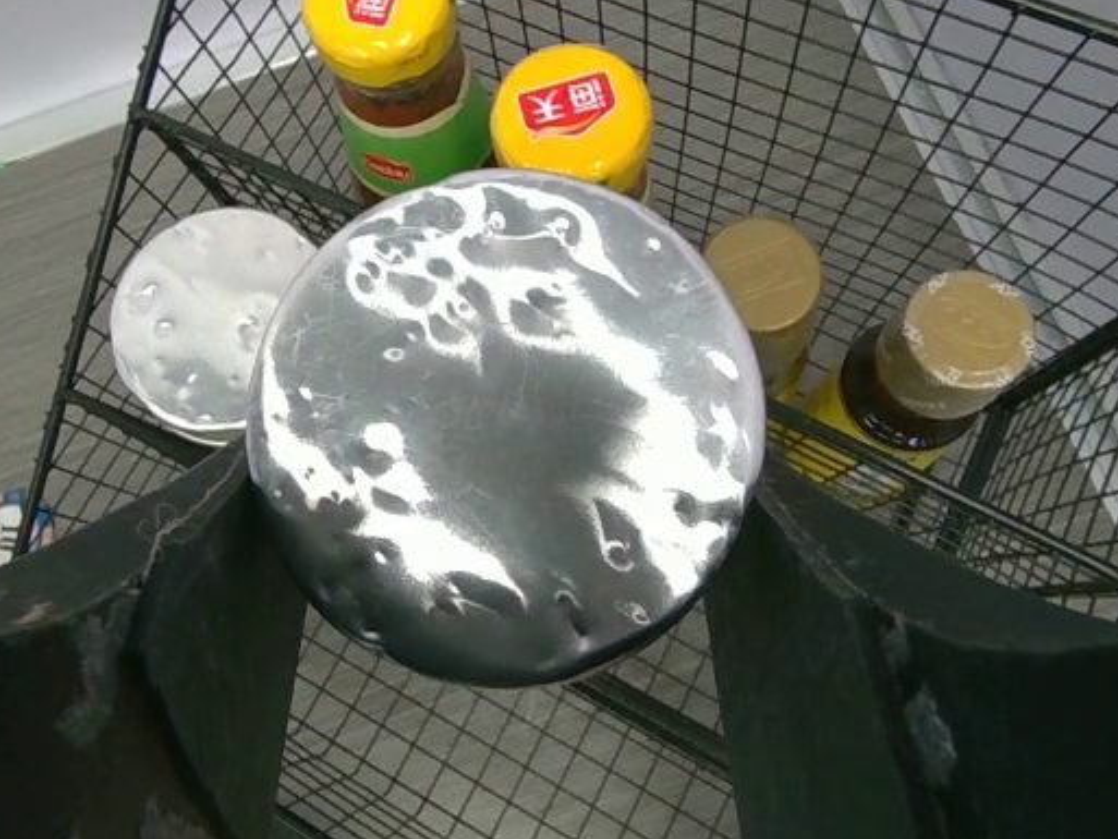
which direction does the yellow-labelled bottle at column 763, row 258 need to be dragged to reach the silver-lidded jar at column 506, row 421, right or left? left
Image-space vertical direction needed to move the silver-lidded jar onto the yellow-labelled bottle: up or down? up
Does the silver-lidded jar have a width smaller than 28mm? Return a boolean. false
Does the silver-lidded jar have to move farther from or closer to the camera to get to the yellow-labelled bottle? farther
